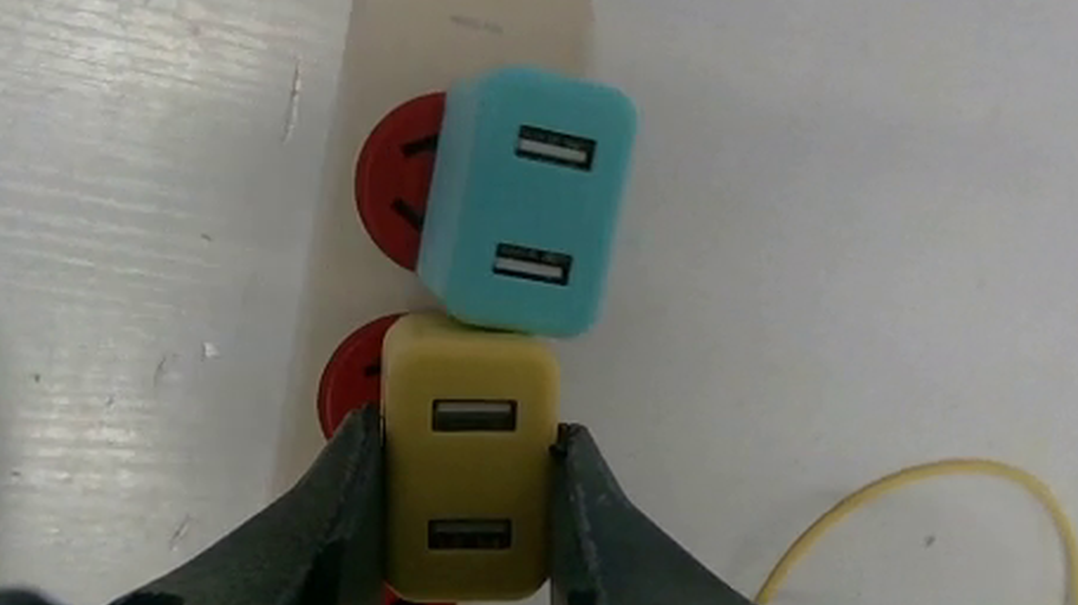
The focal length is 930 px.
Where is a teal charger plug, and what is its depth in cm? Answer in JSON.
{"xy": [535, 145], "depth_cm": 13.3}
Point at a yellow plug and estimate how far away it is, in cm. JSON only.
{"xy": [466, 395], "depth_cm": 13.3}
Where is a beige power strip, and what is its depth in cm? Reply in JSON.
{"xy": [452, 5], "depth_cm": 17.5}
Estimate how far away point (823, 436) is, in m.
0.242
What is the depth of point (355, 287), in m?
0.179
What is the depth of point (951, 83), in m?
0.226
